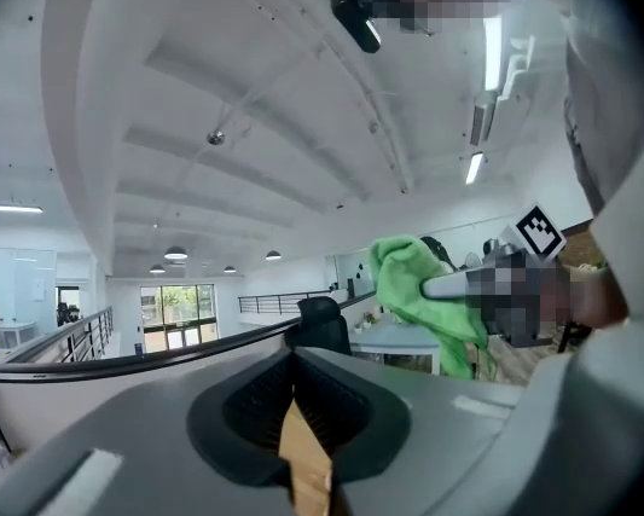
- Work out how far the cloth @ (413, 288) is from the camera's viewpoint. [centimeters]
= 21.5
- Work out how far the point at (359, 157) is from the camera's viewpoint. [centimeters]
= 367.4
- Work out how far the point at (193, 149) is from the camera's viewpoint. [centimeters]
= 250.1
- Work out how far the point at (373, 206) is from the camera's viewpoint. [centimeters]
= 567.0
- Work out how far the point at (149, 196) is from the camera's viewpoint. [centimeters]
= 285.3
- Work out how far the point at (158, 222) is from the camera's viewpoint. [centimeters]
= 375.7
